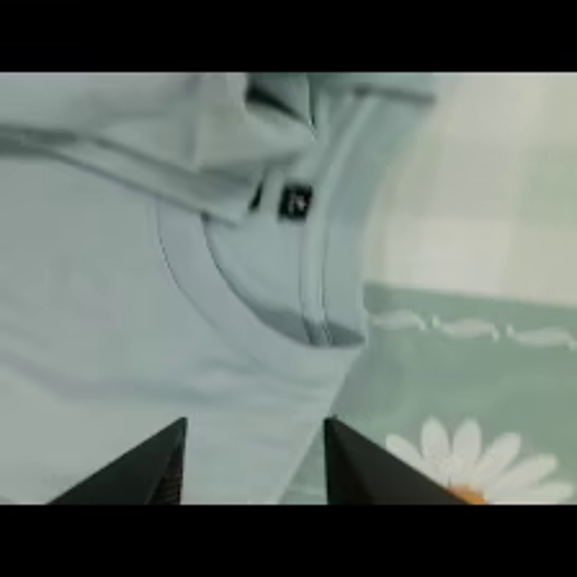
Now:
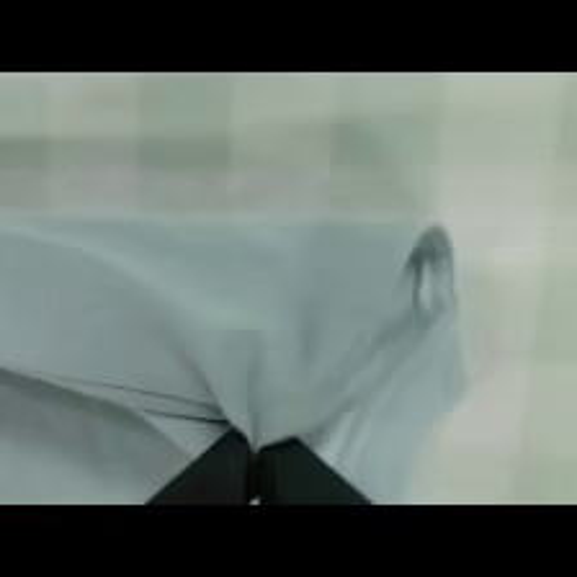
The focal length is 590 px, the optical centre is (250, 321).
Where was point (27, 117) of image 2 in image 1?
out of view
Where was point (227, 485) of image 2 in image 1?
on the gripper
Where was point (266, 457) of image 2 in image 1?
on the gripper
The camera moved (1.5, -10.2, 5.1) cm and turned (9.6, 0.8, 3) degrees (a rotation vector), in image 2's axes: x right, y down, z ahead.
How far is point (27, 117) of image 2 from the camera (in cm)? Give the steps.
Match in image 1: out of view, so can't triangulate
Depth: about 26.1 cm
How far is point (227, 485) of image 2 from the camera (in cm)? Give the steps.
Match in image 1: it moves with the camera, so can't triangulate
Depth: about 14.1 cm
